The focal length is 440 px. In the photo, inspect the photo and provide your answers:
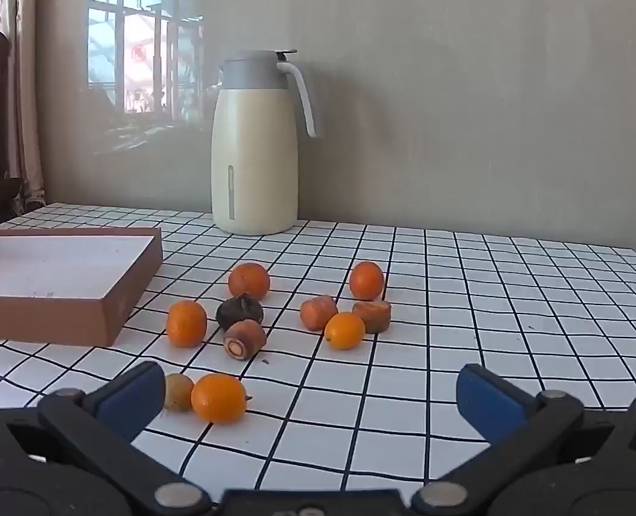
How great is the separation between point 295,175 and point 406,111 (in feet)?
0.686

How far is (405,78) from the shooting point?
0.676m

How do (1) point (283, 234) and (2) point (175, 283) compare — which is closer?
(2) point (175, 283)

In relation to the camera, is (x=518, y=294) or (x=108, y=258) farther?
(x=108, y=258)

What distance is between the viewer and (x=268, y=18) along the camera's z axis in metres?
0.688

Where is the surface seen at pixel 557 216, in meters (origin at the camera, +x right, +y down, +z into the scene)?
(0.406, -0.071, 0.688)

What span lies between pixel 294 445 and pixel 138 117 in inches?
29.08

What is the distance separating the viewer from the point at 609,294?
1.580 ft

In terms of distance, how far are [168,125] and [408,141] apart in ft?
1.442

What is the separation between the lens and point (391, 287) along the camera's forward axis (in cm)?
50.5

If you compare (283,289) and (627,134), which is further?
(627,134)

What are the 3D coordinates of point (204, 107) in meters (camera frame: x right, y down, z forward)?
(-0.204, -0.272, 0.764)

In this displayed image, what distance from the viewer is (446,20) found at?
63.0 centimetres

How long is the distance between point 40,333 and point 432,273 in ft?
1.450

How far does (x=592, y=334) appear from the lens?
394 millimetres

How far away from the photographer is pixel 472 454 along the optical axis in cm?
25.6

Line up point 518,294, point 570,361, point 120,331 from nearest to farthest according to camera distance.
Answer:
point 570,361, point 120,331, point 518,294

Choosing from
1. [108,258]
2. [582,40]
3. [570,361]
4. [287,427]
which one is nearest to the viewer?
[287,427]

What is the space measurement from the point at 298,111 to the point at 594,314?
52.4 centimetres

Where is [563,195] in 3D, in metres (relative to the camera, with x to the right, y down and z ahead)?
(0.413, -0.107, 0.675)

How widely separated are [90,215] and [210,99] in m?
0.312

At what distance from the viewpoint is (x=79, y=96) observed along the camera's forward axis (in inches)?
31.82

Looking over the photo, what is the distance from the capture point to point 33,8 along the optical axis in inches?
28.79
